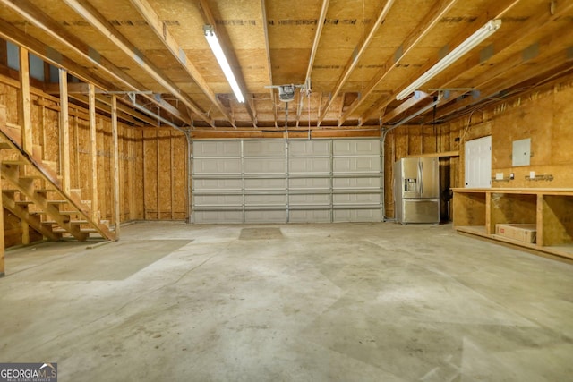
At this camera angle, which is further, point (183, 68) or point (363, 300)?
point (183, 68)

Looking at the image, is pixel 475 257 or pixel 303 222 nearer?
pixel 475 257

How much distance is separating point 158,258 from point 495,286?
4.91m

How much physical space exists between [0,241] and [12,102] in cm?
349

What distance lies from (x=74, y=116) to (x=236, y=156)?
184 inches

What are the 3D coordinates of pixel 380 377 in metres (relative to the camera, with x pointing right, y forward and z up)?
(0.59, 1.55, -1.17)

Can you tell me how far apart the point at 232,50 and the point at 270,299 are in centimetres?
404

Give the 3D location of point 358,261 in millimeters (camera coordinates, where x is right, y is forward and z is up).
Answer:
(1175, 4035, -1153)

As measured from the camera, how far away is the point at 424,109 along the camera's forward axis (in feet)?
22.2

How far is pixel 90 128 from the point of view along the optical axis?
17.3ft

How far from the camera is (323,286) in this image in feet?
9.80

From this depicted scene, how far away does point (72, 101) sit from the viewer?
6555 mm

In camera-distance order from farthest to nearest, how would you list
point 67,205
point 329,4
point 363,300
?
point 67,205
point 329,4
point 363,300

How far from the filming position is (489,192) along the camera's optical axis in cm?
528

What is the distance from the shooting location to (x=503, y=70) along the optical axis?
4.75 m

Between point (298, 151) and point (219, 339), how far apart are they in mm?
7860

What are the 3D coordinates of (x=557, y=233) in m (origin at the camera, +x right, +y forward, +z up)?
(4.61, 4.21, -0.73)

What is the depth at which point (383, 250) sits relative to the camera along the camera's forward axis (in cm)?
480

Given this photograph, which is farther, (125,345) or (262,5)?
(262,5)

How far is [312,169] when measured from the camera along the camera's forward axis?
366 inches

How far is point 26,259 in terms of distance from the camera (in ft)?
13.8

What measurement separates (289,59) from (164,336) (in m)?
4.61

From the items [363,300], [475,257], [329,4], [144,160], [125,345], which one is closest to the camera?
[125,345]
